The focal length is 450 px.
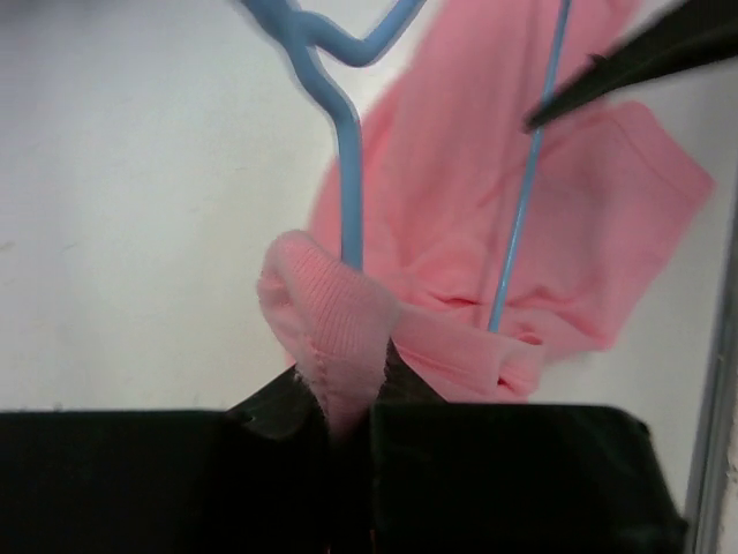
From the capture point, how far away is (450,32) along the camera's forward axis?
0.959 ft

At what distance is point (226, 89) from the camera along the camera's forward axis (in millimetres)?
311

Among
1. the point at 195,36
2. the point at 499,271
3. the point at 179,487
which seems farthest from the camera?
the point at 195,36

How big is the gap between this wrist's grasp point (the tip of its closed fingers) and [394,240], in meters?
0.144

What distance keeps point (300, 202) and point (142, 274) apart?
121 millimetres

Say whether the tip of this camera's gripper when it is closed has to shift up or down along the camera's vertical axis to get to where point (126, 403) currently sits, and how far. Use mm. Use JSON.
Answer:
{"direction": "down", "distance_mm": 72}

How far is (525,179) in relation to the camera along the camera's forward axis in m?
0.294

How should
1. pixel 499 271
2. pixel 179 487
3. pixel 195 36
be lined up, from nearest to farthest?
pixel 179 487 → pixel 499 271 → pixel 195 36

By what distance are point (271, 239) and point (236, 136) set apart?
0.074m

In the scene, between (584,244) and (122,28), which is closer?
(584,244)

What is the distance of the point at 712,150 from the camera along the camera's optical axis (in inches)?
11.71

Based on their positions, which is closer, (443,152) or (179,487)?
(179,487)

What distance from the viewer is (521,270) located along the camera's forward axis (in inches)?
11.38

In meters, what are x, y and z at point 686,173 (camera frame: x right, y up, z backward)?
(0.208, 0.068, -0.295)

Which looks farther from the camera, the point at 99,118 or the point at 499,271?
the point at 99,118

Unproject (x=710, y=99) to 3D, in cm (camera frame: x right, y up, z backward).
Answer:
(22.5, 11.6, -29.7)

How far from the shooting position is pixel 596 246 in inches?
11.45

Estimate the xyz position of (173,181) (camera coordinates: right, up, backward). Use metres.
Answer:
(-0.136, 0.066, -0.313)

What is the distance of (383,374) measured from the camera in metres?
0.098

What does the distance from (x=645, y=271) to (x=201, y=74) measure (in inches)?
12.82

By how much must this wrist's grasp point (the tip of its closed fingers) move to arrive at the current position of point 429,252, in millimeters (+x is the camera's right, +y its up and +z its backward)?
(44, 33, -139)

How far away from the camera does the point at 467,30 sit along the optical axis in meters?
0.290

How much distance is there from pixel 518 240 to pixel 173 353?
0.245 meters

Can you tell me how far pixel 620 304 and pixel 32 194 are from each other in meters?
0.408

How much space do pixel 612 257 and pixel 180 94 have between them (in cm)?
31.0

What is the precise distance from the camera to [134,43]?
314 mm

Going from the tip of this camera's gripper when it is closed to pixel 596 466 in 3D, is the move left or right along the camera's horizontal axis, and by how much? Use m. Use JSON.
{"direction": "right", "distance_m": 0.022}
